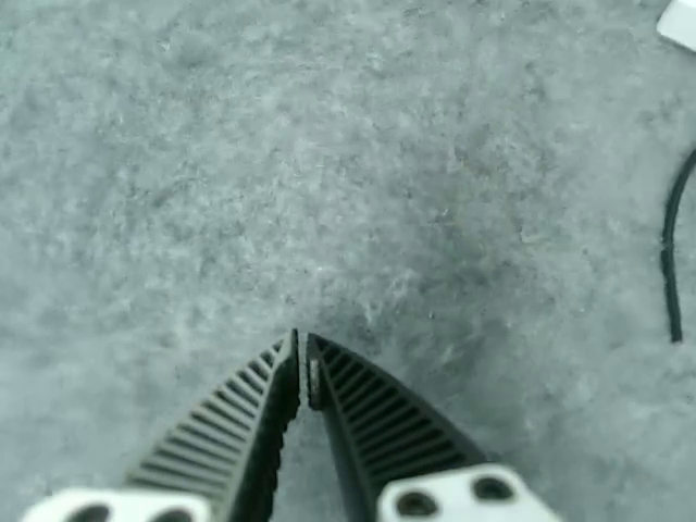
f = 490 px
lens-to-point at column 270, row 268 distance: 16.5cm
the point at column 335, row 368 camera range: 11.3cm
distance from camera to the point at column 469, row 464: 8.1cm
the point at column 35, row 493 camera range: 15.4cm
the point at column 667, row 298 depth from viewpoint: 17.0cm
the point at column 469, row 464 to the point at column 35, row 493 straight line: 14.3cm
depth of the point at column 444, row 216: 17.4cm
